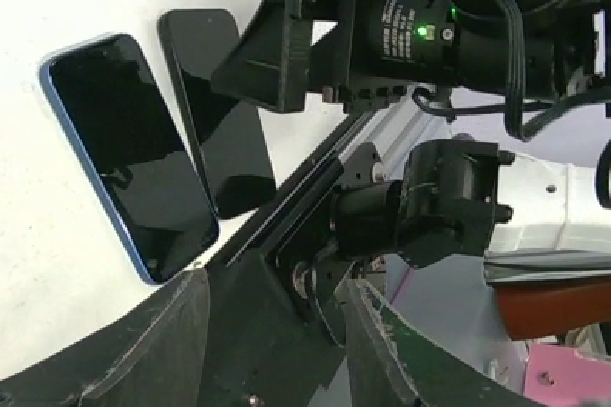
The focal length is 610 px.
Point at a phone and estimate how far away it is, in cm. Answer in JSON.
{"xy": [227, 142], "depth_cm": 43.5}
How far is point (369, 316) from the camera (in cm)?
11.4
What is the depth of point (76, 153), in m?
0.342
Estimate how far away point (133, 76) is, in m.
0.371
